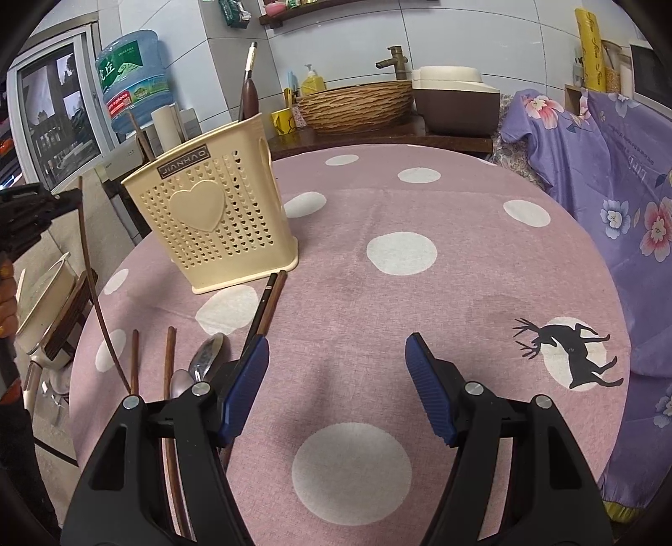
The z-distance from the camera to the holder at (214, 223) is 215 mm.
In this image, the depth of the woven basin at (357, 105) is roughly 587 mm.
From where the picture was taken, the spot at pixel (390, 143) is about 593 mm away.
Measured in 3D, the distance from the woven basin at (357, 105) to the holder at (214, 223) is 569 mm.
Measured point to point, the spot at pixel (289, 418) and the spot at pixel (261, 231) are 161 mm apart.
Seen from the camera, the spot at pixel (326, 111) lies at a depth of 622 mm.
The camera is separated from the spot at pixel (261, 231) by 231 mm.
